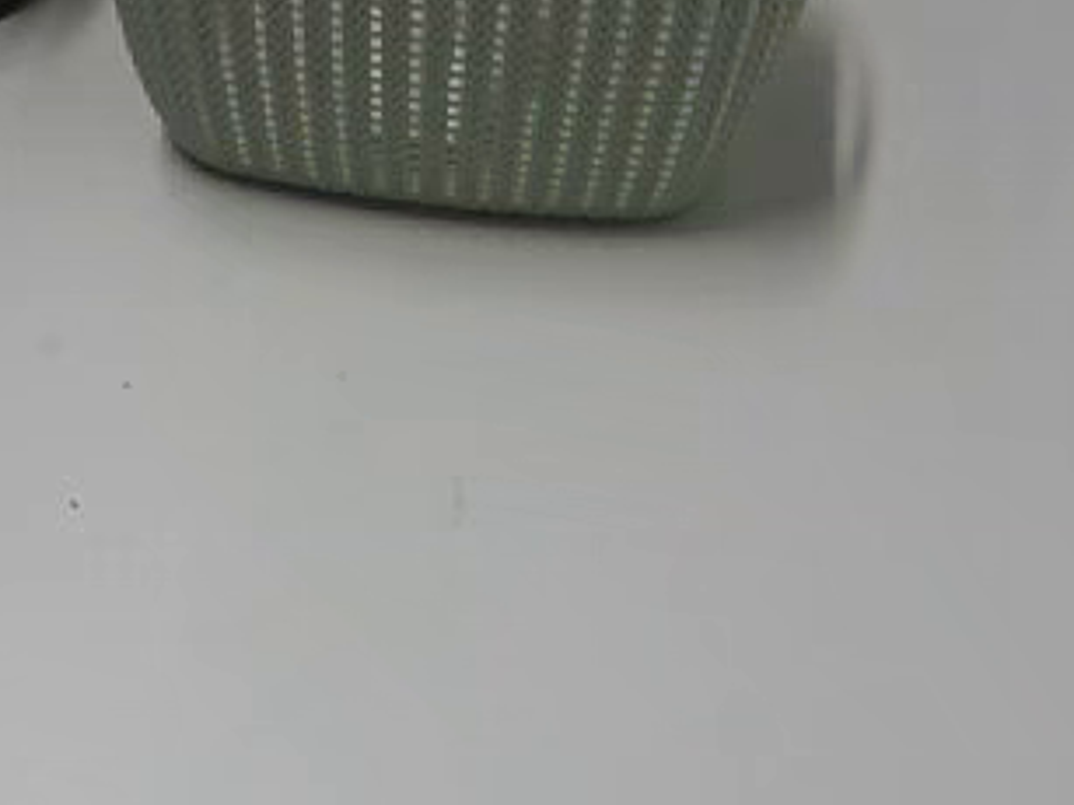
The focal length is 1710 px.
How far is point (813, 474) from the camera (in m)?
0.464
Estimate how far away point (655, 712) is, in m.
0.412
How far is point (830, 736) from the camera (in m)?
0.411
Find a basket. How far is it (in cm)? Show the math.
Pixel: (460, 19)
Edge pixels: (127, 42), (781, 42)
Size in pixels = 781 - 127 = 654 px
Real size ≈ 18.5 cm
Distance from the camera = focal length · real size / size in pixels = 1710 · 18.5 / 654 = 48.4 cm
